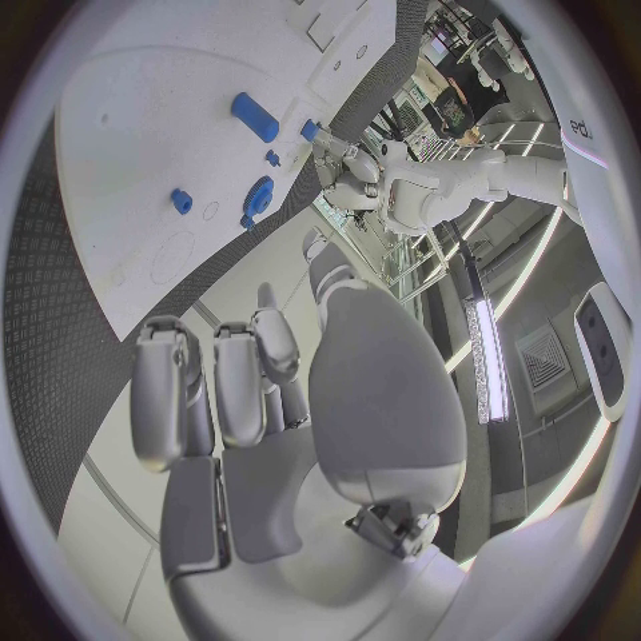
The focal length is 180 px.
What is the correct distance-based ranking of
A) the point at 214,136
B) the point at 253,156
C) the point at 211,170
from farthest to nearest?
the point at 253,156
the point at 211,170
the point at 214,136

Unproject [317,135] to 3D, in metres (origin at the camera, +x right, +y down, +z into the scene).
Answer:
(0.004, -0.226, 0.219)

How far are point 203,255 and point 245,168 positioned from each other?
0.401 ft

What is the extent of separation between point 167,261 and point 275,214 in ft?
1.114

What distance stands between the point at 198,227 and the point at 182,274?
0.066 metres

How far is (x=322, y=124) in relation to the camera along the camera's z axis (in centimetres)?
23.9

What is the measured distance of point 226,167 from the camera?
0.151m

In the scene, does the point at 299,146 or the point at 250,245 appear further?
the point at 250,245

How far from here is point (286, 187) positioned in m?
0.357

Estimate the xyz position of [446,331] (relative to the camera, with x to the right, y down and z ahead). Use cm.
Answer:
(182.4, 12.2, 209.1)

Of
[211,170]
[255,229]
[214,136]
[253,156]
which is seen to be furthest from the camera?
[255,229]

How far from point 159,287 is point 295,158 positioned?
0.925ft

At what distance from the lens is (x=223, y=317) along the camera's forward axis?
0.991 metres

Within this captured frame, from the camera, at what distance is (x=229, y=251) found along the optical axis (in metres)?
0.334

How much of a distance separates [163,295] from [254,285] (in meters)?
1.012

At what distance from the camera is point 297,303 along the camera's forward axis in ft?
4.646

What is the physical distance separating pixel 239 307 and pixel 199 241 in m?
0.940

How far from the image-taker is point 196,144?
0.094 metres

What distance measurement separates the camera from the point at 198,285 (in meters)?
0.291

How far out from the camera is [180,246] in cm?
16.9

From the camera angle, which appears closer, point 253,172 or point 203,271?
point 253,172

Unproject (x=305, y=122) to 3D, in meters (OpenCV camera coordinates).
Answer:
(-0.013, -0.224, 0.194)

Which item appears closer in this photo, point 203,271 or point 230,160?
point 230,160
